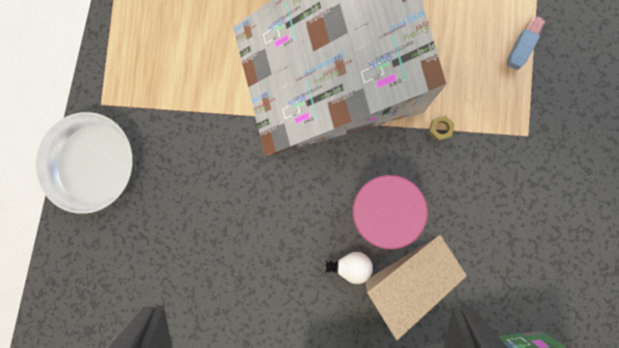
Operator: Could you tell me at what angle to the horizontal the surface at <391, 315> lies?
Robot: 35°.
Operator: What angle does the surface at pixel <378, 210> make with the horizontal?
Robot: 0°.
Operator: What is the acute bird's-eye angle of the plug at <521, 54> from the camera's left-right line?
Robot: 62°.
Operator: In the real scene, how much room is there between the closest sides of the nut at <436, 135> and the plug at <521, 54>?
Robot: 0.073 meters.
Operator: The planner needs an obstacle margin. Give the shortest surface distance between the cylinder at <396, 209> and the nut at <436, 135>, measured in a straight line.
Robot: 0.049 meters.
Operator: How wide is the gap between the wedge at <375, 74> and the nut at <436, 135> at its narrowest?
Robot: 0.010 meters.
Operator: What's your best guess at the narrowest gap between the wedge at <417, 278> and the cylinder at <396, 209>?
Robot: 0.014 meters.
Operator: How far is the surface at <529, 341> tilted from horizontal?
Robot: 90°.
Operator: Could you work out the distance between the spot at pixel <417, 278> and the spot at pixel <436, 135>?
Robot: 0.126 meters.
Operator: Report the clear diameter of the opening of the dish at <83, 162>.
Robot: 0.090 meters.
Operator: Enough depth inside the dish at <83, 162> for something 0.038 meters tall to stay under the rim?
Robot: Nope.
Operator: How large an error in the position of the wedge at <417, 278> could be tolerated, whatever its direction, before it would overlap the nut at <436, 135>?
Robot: 0.085 meters.
